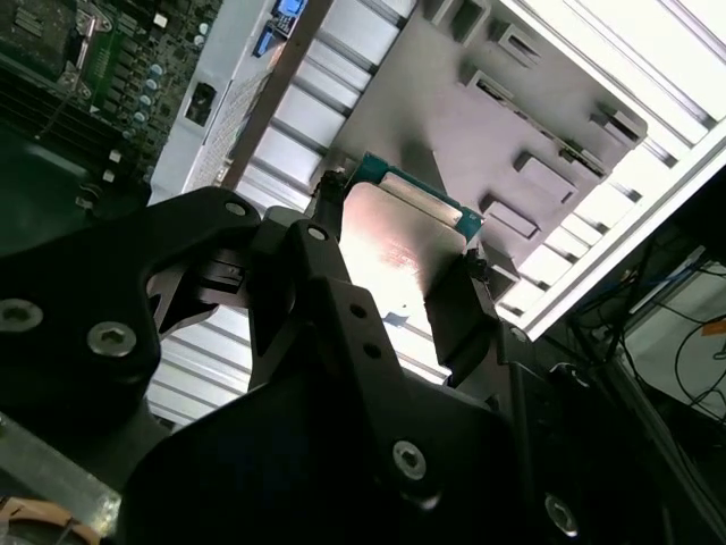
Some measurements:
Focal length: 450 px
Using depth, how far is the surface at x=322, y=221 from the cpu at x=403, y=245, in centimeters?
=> The distance is about 3.6 centimeters.
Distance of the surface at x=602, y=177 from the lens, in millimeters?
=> Maybe 371 millimeters.
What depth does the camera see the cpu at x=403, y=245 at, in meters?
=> Its depth is about 0.150 meters.
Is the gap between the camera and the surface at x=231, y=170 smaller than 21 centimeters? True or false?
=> False.
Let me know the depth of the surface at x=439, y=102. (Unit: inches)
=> Approximately 14.4 inches.
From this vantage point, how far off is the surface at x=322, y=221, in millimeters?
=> Depth: 124 millimeters.
